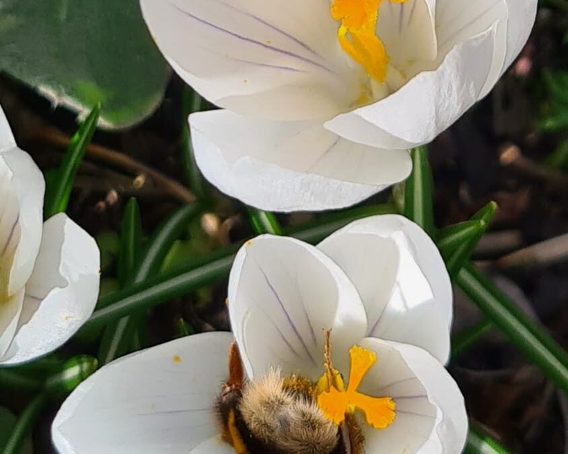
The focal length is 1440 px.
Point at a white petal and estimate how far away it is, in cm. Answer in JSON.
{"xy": [291, 163], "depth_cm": 15.0}
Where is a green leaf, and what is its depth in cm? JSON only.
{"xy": [204, 272], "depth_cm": 16.3}
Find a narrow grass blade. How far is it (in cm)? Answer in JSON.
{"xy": [69, 167], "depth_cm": 16.1}
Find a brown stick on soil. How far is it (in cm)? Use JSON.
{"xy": [121, 163], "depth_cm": 20.3}
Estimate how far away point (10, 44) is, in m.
0.182
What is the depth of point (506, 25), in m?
0.141
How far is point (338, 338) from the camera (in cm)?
15.1
